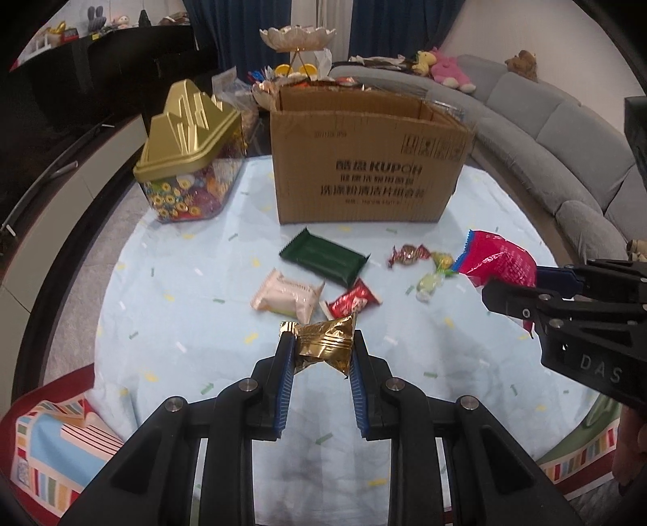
Between pixel (304,293) and pixel (448,90), the nearer to the camera turns out to be pixel (304,293).
The distance from the camera to pixel (134,197) comes out to 108.0 centimeters.
Comparing how far pixel (354,124) and pixel (391,299) are from the camera, the farther is pixel (391,299).
The distance separating pixel (391,299) and pixel (448,90) is roughly 209.9 centimeters.
Between pixel (458,319) and pixel (461,251), the one more in the foreground is pixel (458,319).
